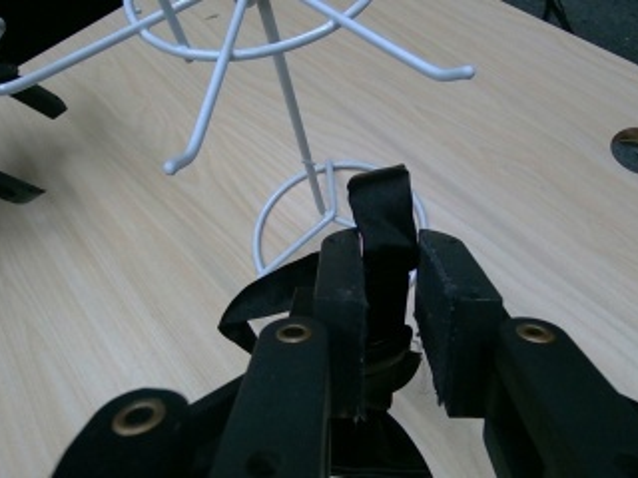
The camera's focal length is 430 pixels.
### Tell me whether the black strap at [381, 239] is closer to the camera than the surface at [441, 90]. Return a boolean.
true

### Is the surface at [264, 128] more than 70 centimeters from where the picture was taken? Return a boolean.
false

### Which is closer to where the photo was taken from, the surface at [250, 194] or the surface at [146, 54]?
surface at [250, 194]

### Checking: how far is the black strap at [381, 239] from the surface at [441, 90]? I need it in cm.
34

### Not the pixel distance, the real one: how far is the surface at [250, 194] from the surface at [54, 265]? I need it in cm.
17

